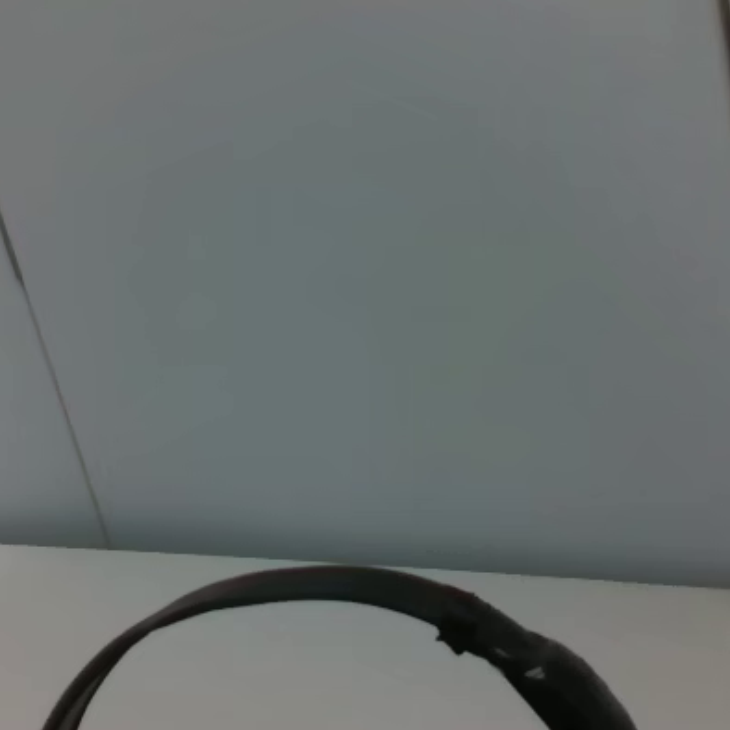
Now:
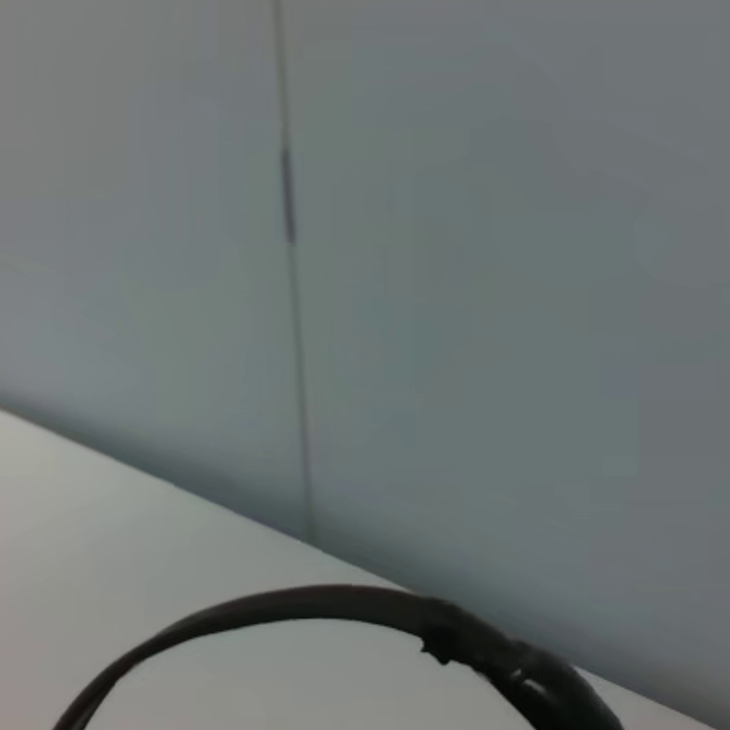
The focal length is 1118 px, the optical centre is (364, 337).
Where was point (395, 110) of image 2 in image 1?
[73, 144]
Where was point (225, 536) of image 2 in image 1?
[29, 566]
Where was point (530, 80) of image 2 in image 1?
[173, 90]
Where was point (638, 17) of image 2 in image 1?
[237, 19]
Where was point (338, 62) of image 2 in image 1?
[13, 115]
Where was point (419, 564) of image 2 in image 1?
[207, 533]
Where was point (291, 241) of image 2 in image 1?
[18, 284]
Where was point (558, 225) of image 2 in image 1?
[230, 203]
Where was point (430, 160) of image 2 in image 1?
[114, 178]
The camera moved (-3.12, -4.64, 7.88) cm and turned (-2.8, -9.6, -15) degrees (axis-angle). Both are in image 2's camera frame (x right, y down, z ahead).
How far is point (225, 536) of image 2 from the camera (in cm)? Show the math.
Match in image 1: (29, 566)
Lens distortion: small
Corrected for the turn = (29, 566) rotated by (2.8, 9.6, 15) degrees = (187, 436)
Parallax in y = 436 - 536 = -100 px
Pixels from centre = 436 - 337 = 99 px
Depth = (focal length * move down - pixels from centre * move ahead) / parallax = (1118 * (-4.64) - 99 * 7.88) / (-100) = (-5187.52 - 780.12) / (-100) = -5967.64 / (-100) = 59.7 cm
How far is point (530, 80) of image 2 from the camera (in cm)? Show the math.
Match in image 1: (173, 90)
Lens distortion: small
Corrected for the turn = (173, 90) rotated by (2.8, 9.6, 15) degrees = (436, 18)
Parallax in x = 436 - 530 = -94 px
Pixels from centre = 436 - 364 = 72 px
Depth = (focal length * move right - pixels from centre * move ahead) / parallax = (1118 * (-3.12) - 72 * 7.88) / (-94) = (-3488.16 - 567.36) / (-94) = -4055.52 / (-94) = 43.1 cm
